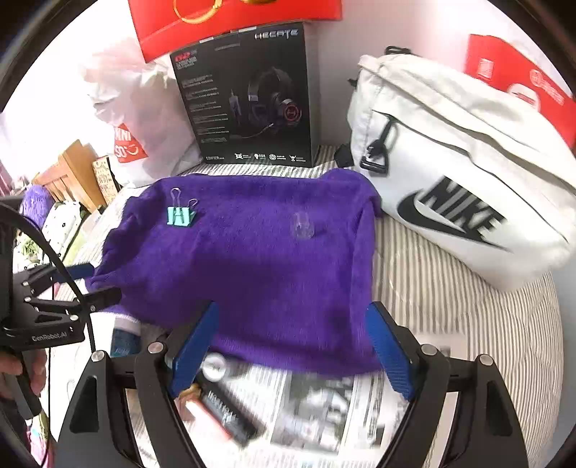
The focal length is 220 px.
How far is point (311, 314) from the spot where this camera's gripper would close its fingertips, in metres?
0.080

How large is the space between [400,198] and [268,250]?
16.1 centimetres

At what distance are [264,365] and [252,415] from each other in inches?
2.02

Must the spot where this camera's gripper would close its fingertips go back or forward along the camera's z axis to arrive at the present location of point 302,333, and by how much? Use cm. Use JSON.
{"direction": "forward", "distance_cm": 6.2}

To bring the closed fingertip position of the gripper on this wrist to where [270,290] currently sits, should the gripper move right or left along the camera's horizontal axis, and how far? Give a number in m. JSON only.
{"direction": "left", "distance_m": 0.024}

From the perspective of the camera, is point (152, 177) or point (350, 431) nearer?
point (350, 431)

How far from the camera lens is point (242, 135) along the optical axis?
0.321 m

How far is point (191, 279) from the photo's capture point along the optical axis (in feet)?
0.772

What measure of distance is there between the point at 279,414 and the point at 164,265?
8.66 inches

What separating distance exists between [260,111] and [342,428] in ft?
1.279

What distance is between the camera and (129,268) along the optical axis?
9.78 inches

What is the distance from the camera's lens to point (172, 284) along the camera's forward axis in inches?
9.20

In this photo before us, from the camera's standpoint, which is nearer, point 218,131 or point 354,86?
point 354,86

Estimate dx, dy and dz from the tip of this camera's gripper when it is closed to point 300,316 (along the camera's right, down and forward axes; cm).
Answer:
(0.6, 3.1, 7.2)

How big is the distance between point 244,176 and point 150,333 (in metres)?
0.234

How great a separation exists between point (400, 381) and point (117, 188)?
903mm

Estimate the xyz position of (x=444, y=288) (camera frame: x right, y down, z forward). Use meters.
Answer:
(0.170, 0.048, 0.204)

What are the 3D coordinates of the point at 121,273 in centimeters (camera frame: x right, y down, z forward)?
(-23.6, 3.9, 23.6)

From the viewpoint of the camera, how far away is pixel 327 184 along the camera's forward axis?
0.263 m

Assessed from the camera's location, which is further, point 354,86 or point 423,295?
point 354,86

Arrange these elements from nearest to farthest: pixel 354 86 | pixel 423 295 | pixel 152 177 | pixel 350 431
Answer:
pixel 350 431
pixel 423 295
pixel 354 86
pixel 152 177

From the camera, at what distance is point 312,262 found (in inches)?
9.24

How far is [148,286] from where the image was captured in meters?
0.233

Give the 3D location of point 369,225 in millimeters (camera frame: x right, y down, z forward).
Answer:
(80, -21, 221)

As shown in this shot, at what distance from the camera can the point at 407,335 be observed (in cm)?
7.8

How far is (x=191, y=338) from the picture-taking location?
7.7cm

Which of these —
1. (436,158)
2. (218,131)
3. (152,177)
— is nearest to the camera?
(436,158)
